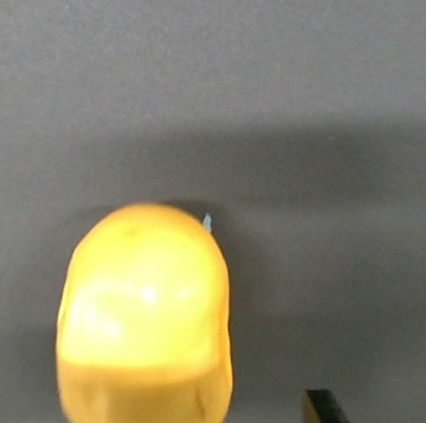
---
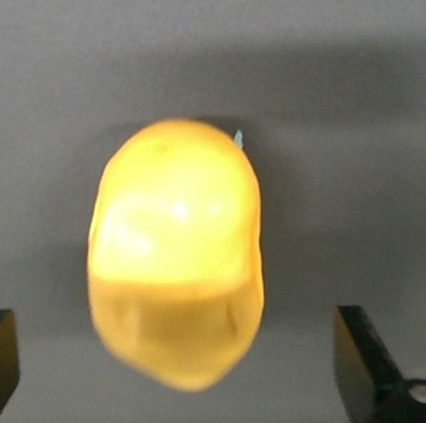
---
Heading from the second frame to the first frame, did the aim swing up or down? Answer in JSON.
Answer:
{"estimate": "up"}
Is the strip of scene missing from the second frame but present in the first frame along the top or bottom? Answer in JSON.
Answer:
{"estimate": "top"}
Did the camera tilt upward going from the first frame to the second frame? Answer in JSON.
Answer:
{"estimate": "no"}
